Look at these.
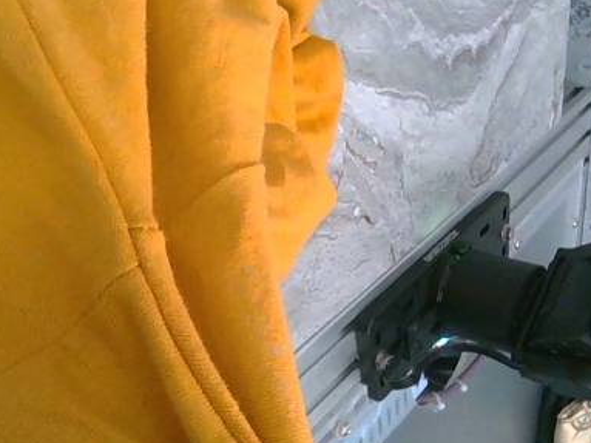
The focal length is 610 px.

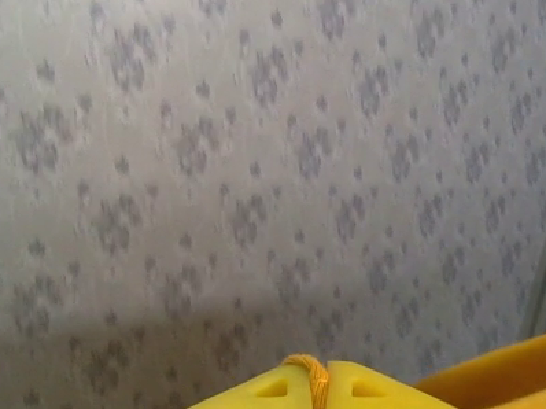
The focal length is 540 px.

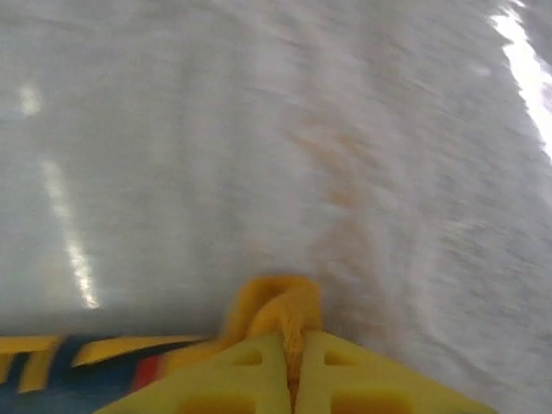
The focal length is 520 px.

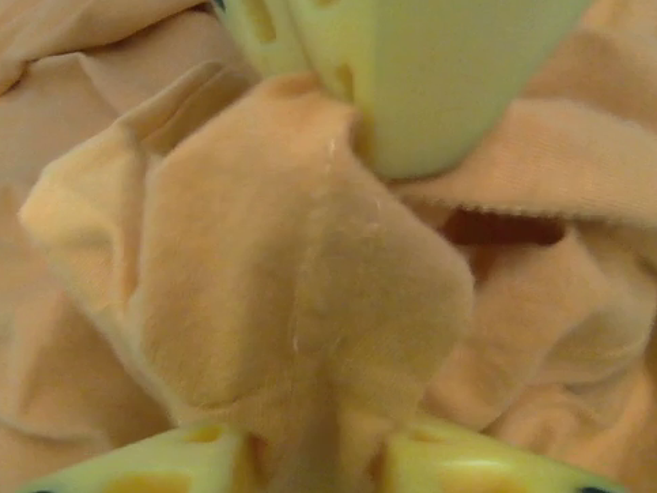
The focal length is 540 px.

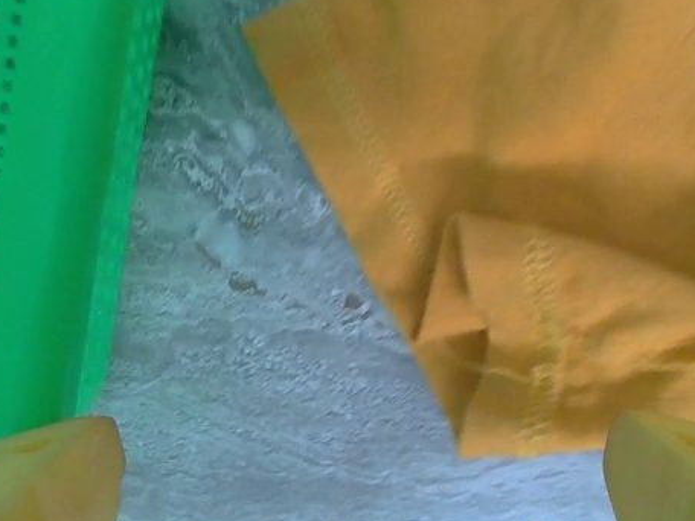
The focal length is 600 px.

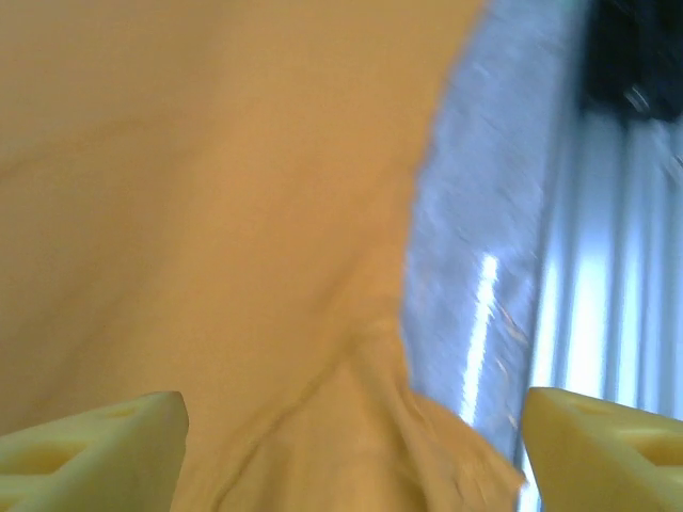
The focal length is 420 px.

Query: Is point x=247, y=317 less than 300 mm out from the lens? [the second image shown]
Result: nope
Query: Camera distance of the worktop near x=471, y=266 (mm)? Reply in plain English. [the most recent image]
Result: Roughly 246 mm from the viewpoint.
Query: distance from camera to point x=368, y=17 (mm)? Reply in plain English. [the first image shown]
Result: 321 mm from the camera.
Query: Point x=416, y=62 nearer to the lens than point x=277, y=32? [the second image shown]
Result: nope
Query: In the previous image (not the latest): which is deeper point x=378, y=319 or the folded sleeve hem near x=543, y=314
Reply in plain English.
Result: The more distant is point x=378, y=319.
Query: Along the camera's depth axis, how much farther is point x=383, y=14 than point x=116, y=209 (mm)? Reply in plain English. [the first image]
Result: About 240 mm.
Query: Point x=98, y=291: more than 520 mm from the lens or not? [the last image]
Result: nope
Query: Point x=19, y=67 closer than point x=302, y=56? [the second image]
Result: yep
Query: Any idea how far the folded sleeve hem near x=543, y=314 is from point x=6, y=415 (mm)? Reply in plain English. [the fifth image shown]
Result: They're about 119 mm apart.
